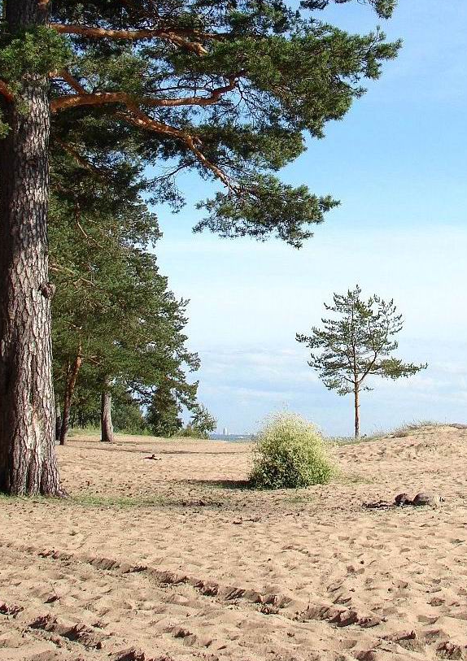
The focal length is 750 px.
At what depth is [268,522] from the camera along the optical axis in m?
8.82

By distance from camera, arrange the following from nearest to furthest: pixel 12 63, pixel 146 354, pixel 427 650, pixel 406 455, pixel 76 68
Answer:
pixel 427 650, pixel 12 63, pixel 76 68, pixel 406 455, pixel 146 354

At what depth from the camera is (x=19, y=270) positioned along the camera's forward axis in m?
10.6

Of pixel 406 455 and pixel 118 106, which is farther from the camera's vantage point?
pixel 406 455

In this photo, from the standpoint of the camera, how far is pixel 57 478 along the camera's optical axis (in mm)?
10951

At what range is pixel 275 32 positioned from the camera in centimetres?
1111

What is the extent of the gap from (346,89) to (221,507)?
20.3ft

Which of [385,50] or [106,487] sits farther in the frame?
[106,487]

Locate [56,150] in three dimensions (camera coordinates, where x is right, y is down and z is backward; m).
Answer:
(-3.08, -3.15, -13.03)

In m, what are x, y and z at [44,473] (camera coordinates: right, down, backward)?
(-2.70, 2.05, -10.80)

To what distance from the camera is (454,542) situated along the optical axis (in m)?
7.10

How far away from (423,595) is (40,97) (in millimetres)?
8819

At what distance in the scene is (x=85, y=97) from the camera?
37.0ft

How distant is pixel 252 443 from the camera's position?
15.2 meters

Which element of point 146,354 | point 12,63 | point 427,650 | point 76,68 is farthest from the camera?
point 146,354

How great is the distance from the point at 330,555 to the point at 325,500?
450 cm

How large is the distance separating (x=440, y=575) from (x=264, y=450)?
7754 mm

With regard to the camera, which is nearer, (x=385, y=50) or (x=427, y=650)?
(x=427, y=650)

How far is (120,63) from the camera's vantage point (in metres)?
10.5

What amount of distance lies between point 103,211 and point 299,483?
6037 mm

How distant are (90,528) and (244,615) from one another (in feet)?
12.2

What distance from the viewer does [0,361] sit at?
10.7 meters

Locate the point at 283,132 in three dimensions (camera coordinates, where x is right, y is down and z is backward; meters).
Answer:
(0.81, -3.21, -12.10)
